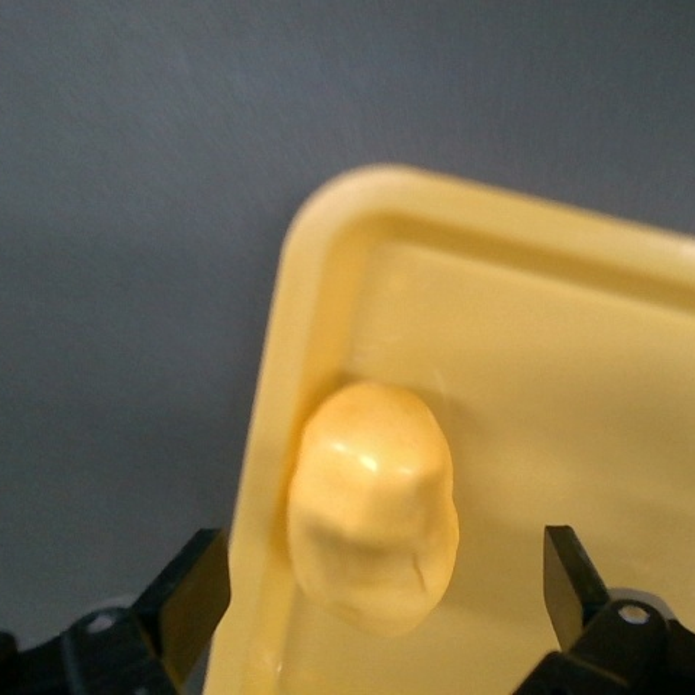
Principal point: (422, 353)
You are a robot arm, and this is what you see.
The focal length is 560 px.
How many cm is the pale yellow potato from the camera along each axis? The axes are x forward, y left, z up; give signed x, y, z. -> (18.4, 1.6, -5.8)
